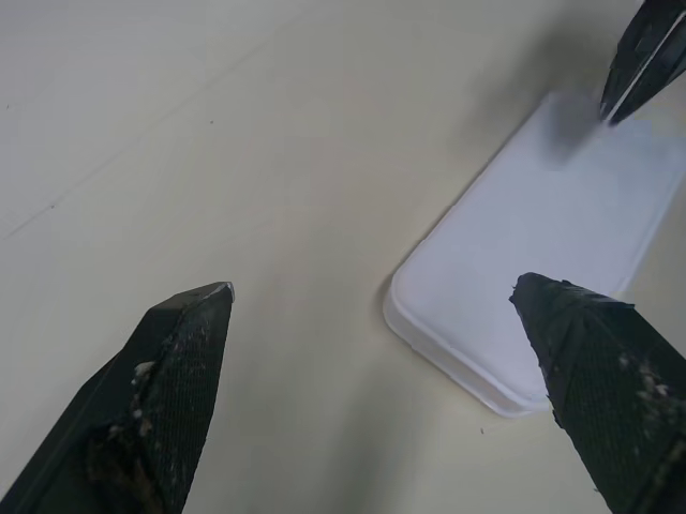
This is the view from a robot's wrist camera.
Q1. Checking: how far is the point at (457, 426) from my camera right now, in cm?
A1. It's 19.1 cm away.

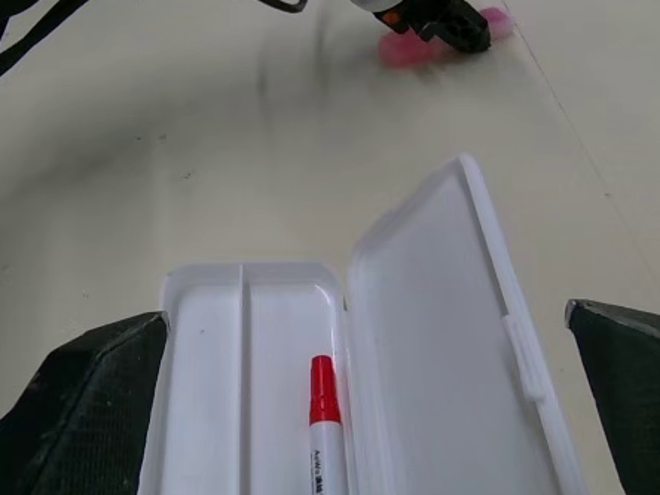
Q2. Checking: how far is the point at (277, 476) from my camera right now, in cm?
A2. It's 23.4 cm away.

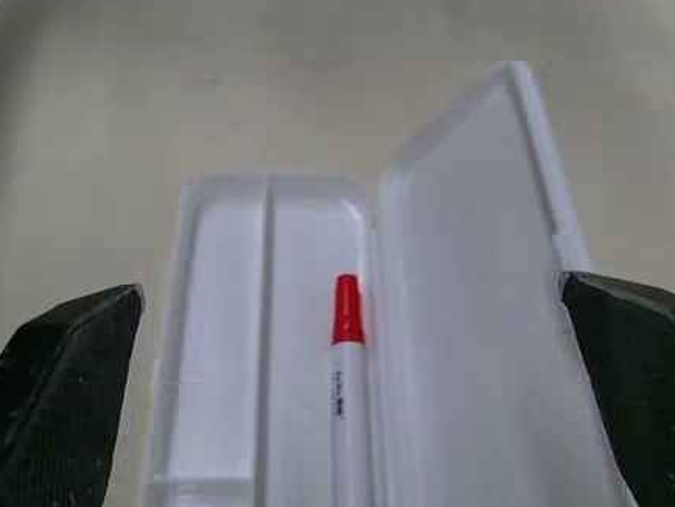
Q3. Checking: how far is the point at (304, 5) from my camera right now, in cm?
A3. It's 35.2 cm away.

